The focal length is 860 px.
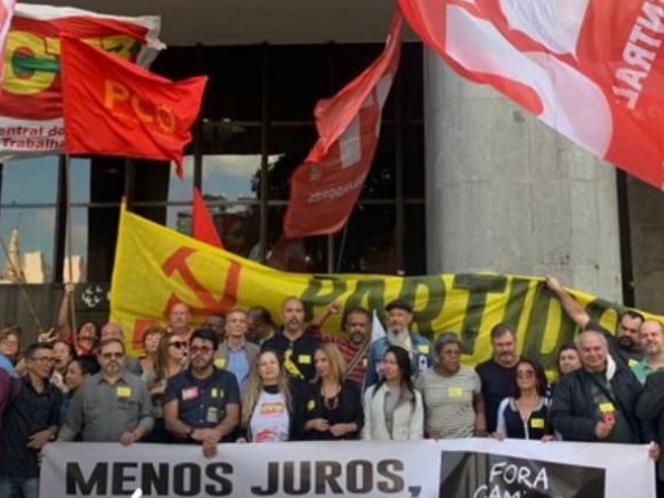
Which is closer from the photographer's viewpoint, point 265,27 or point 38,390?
point 38,390

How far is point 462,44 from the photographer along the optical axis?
5064 millimetres

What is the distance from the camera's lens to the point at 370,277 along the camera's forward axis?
8131mm

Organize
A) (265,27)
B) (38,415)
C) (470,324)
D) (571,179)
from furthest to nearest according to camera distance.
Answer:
(265,27) → (571,179) → (470,324) → (38,415)

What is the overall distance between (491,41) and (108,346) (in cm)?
333

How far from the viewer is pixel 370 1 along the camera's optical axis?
1463 cm

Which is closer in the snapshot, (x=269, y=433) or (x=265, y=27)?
(x=269, y=433)

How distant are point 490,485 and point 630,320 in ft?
6.58

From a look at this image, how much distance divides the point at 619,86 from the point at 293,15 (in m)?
11.3

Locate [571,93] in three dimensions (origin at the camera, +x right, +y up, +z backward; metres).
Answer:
(1.33, 0.86, -4.78)

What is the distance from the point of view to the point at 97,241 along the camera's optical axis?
16.1 meters

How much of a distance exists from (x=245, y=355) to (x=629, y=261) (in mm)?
9486

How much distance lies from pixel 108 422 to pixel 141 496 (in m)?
0.57

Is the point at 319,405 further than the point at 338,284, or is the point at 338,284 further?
the point at 338,284

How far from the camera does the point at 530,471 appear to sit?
5967mm

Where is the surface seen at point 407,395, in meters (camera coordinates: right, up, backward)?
(0.55, -1.05, -6.16)

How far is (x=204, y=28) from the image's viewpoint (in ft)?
51.7

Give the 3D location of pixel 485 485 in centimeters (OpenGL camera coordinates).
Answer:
(108, -167, -598)

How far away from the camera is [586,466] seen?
5.95m

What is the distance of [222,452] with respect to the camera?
606 centimetres

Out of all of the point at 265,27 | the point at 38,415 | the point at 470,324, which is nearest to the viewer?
the point at 38,415

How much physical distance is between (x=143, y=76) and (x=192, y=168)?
7.53 meters

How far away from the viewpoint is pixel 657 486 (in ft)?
19.6
